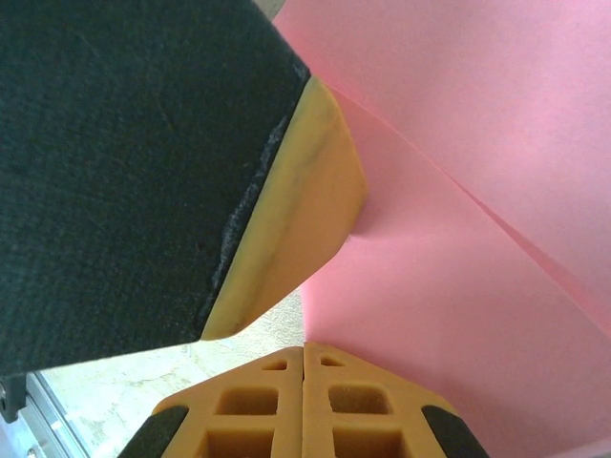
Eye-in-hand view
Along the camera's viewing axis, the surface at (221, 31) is 1.4 inches out.
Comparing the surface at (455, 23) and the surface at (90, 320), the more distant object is the surface at (455, 23).
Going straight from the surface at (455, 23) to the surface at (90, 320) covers 2.7 inches.
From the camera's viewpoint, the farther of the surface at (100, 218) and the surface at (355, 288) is the surface at (355, 288).
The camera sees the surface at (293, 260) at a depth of 2.1 inches.
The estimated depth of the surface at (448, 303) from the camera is 2.8 inches.
